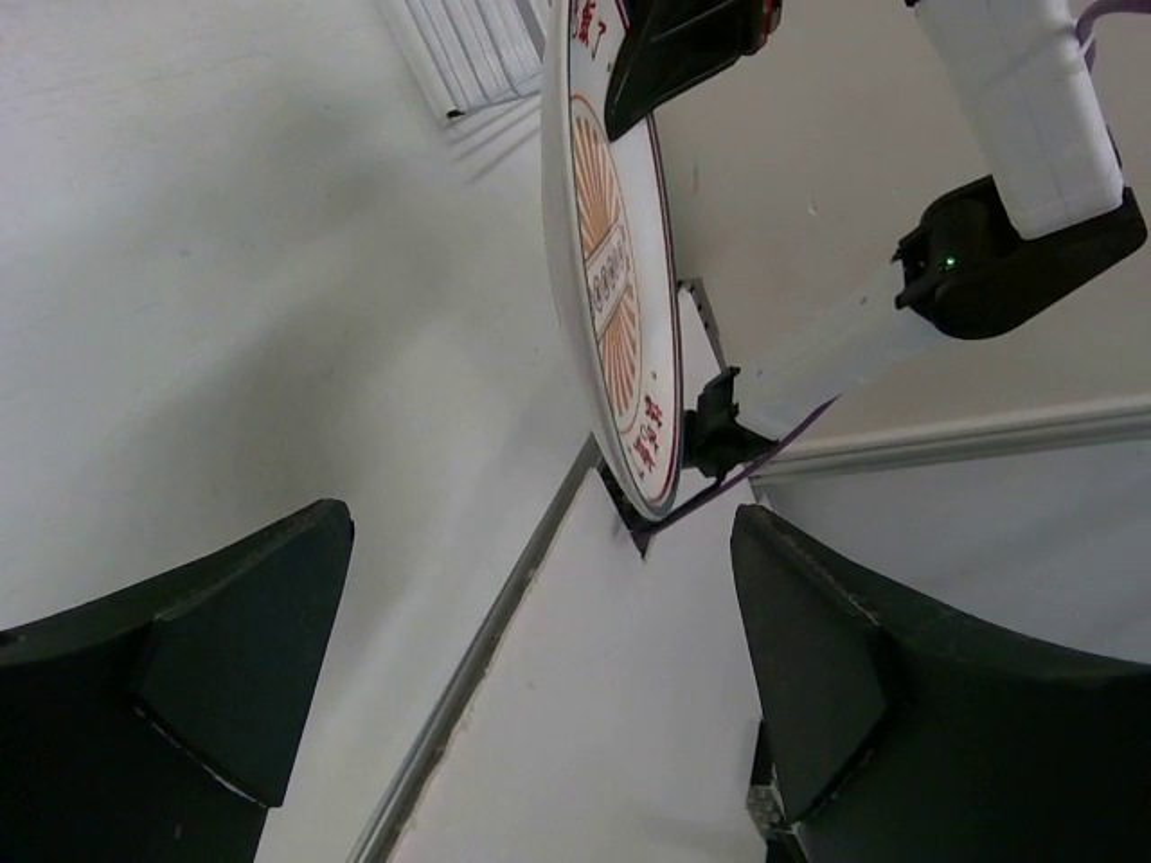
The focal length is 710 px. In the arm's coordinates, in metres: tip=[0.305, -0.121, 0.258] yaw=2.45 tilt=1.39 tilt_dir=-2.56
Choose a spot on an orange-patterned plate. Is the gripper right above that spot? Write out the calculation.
Orange-patterned plate: pixel (605, 214)
Spot straight below the gripper: (22, 594)
Gap right in the image ~ 0.062 m
Gap up in the image ~ 0.123 m
Image right, in the arm's axes = (cos(yaw), sin(yaw)) = (cos(2.45), sin(2.45)) = (-0.770, 0.638)
Image up, in the arm's axes = (-sin(yaw), cos(yaw)) = (-0.638, -0.770)
Move = gap right * image right + gap up * image up = 0.062 * (-0.770, 0.638) + 0.123 * (-0.638, -0.770) = (-0.126, -0.055) m
New position = tip + move = (0.305, -0.121) + (-0.126, -0.055) = (0.179, -0.176) m
Length of the move = sqrt((-0.126)**2 + (-0.055)**2) = 0.137 m
Lined up (within 0.02 m)? 0.137 >= 0.02, so no
